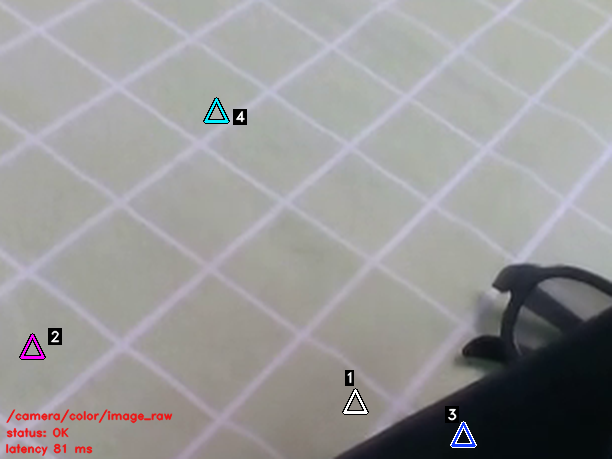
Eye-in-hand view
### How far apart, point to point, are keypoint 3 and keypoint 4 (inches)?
8.7 in.

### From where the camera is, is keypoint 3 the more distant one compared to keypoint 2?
No.

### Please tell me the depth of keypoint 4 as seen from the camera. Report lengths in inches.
18.1 in.

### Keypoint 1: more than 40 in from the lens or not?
No.

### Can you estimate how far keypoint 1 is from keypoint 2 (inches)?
4.0 in.

